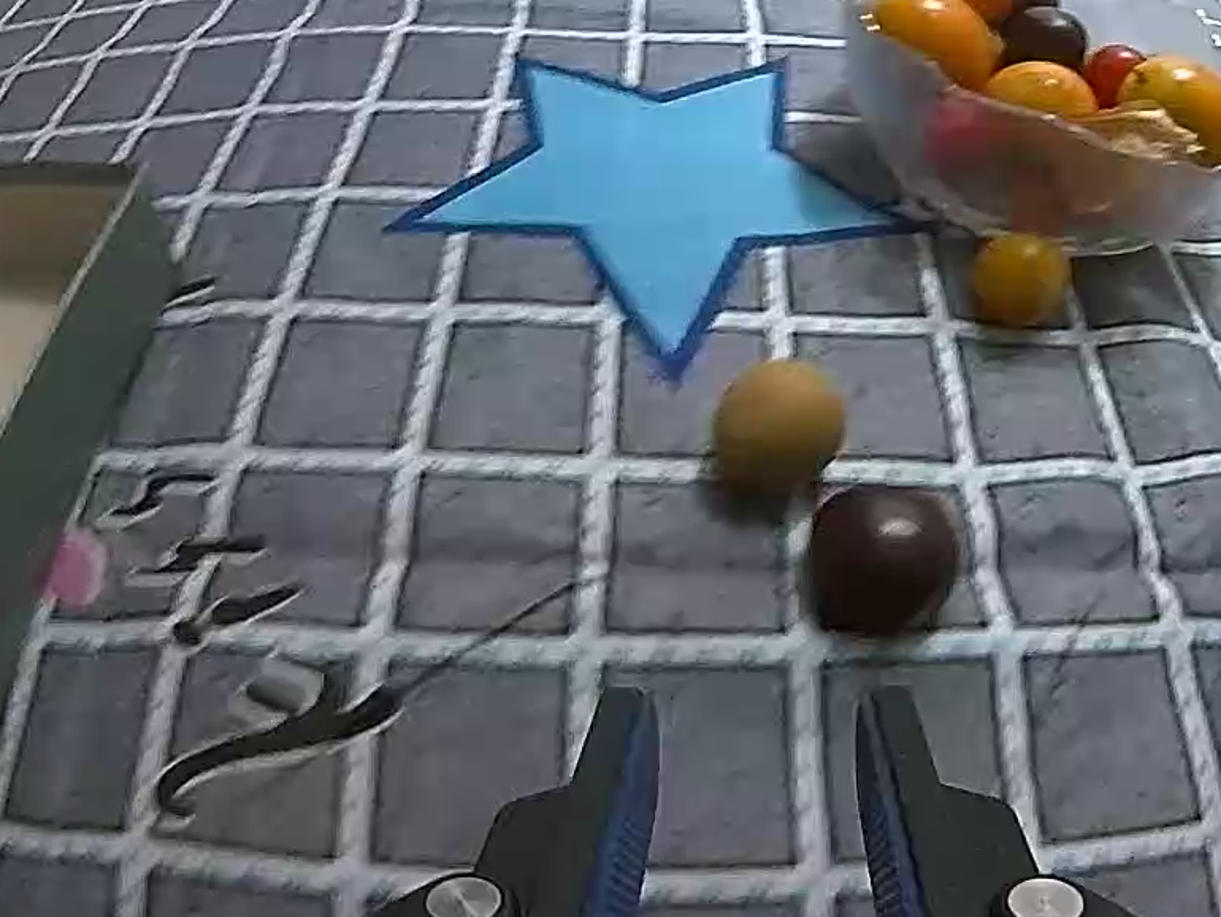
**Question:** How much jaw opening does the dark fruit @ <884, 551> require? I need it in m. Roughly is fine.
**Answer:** About 0.03 meters across.

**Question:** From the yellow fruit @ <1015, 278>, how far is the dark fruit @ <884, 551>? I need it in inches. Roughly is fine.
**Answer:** Straight line: 4 inches.

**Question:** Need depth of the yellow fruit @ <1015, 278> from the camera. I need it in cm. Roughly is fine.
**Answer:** Depth: 23 centimeters.

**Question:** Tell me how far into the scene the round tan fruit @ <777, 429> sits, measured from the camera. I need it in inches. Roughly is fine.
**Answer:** Roughly 7 inches.

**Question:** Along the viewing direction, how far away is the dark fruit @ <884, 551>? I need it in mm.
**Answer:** I'd estimate 168 millimeters.

